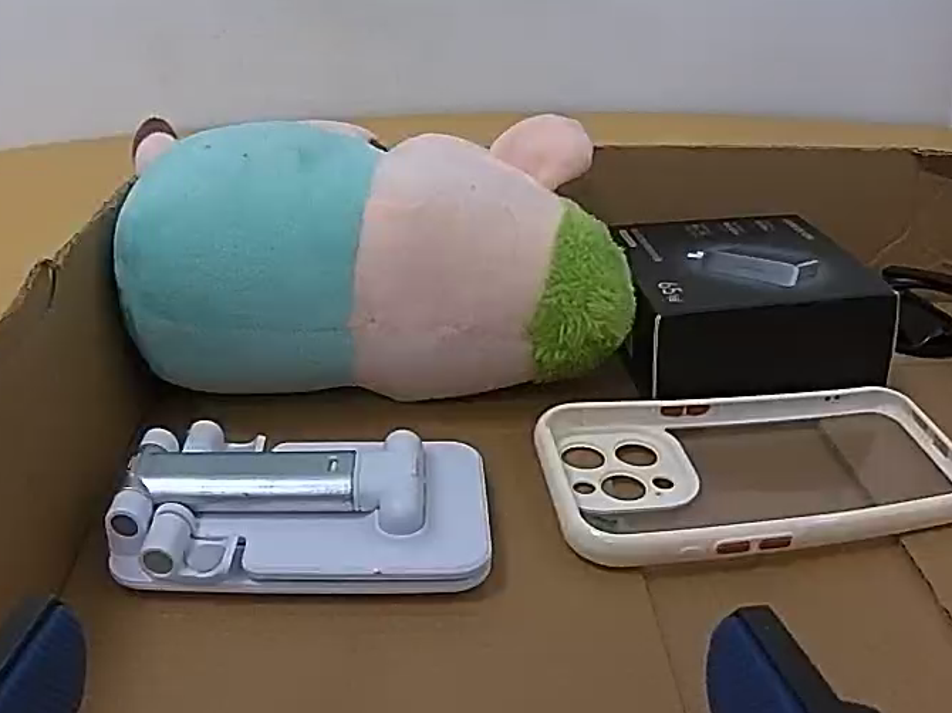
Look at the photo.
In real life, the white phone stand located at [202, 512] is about 106 millimeters long.
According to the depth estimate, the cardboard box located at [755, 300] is 294 millimeters from the camera.
